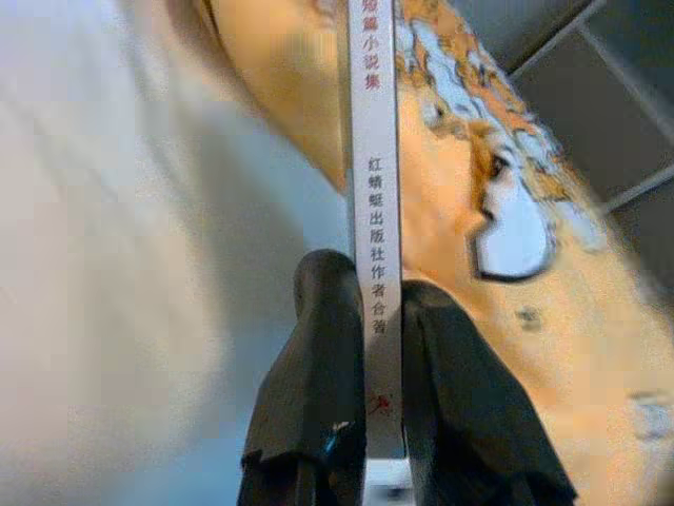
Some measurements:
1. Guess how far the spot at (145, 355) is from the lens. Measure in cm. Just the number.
15.2
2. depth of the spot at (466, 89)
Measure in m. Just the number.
0.579
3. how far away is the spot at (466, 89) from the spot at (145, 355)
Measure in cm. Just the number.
55.5
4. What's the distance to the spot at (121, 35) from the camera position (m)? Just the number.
0.231
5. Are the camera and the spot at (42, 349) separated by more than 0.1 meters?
yes
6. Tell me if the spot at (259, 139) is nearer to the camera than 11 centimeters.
no
